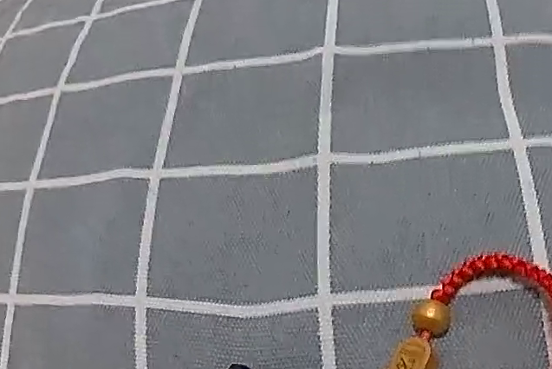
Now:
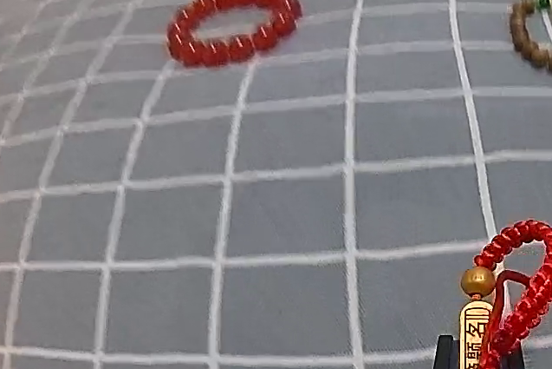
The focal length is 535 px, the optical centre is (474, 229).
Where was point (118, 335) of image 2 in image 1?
[34, 270]
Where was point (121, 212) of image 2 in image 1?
[53, 120]
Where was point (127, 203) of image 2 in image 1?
[60, 109]
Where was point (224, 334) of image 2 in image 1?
[155, 267]
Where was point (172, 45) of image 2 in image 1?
out of view
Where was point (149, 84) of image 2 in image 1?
out of view
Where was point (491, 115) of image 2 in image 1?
out of view
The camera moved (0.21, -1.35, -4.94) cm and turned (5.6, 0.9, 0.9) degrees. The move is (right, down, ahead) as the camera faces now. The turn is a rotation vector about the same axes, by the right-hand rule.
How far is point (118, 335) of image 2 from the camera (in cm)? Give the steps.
Match in image 1: (34, 270)
Lens distortion: too large to triangulate
Depth ≈ 15.8 cm
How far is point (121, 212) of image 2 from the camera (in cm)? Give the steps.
Match in image 1: (53, 120)
Lens distortion: too large to triangulate
Depth ≈ 18.3 cm
